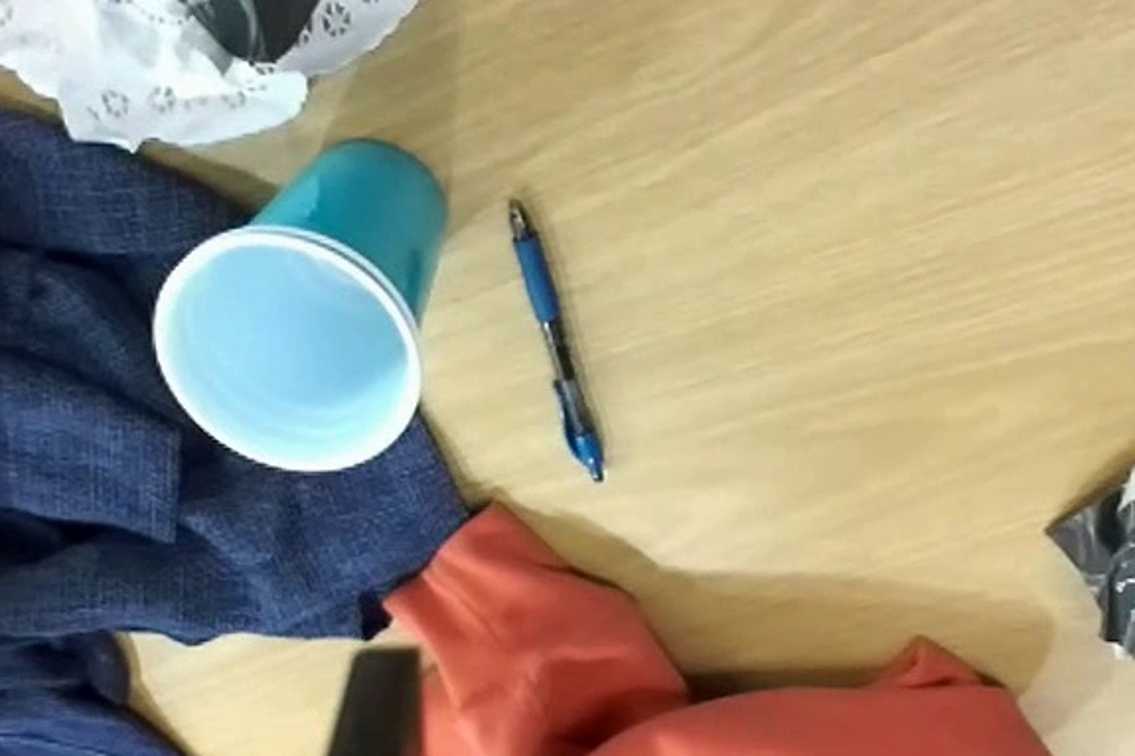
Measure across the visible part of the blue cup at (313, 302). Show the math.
Actual size ≈ 8.9 cm
Opposite edges: (165, 280), (419, 319)
Size in pixels = √((419 - 165)² + (319 - 280)²) = 257 px
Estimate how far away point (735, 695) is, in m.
0.714
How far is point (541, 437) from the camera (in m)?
0.666
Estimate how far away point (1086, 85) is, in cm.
52.8
